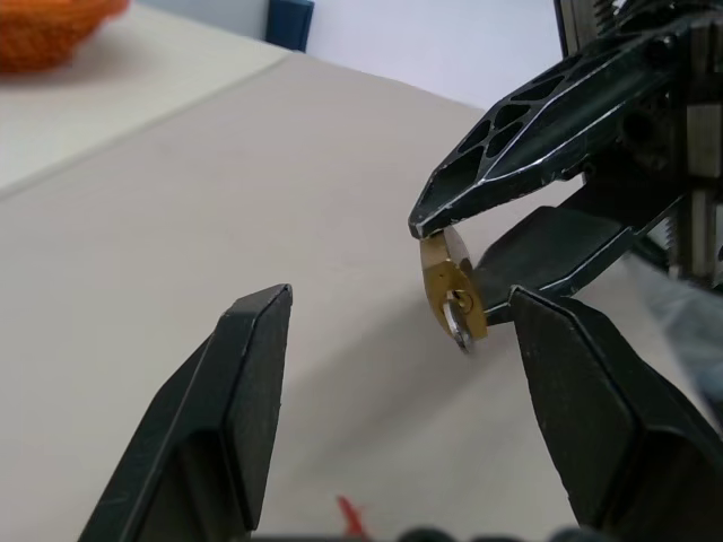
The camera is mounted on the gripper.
Question: Which lies at a shorter distance from the camera: the spot at (421, 407) or the spot at (549, 276)?
Answer: The spot at (549, 276)

Question: Compute the depth of the key @ (458, 320) in camera coordinates.
Answer: 10.1 cm

Question: Camera-to-spot at (223, 227) range?
Answer: 23.6 cm

Question: Estimate the distance from the camera to the spot at (388, 391).
Answer: 18.4 cm

Question: I need to know: is the spot at (426, 484) nearer the camera than the spot at (574, 210) is?
Answer: No

Question: Estimate the distance from the camera to the spot at (577, 308).
Answer: 8.0 cm

Question: What is the direct line distance between the spot at (574, 210) and the key @ (458, 320)?
Answer: 4.9 cm

